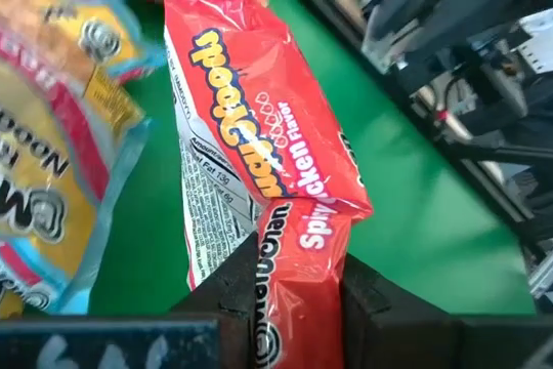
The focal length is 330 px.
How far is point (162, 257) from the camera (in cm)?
19.0
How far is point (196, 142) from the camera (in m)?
0.107
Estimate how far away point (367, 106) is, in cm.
43.0
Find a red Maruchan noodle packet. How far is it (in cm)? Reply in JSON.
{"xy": [263, 137], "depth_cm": 9.3}
